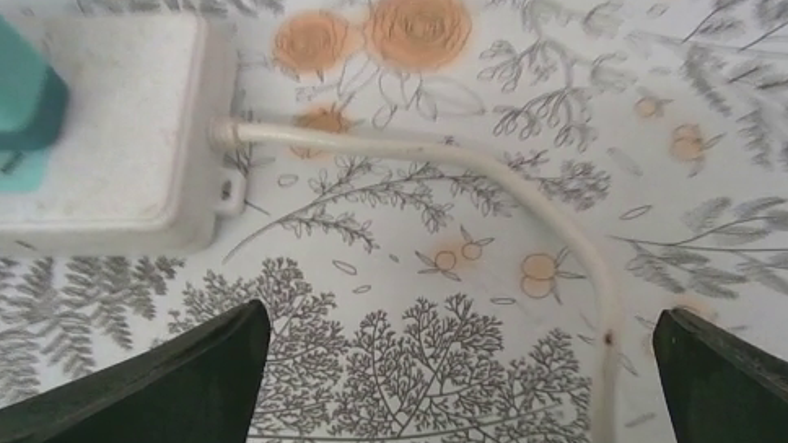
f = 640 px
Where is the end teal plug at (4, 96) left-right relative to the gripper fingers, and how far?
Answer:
left by 0.126 m
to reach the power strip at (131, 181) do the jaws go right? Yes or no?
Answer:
no
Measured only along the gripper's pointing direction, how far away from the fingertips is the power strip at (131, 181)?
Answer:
0.055 m
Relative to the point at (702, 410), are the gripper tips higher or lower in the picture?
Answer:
higher
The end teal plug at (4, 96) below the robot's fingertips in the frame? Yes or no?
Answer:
no
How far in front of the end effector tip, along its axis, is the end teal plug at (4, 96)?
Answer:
0.061 m
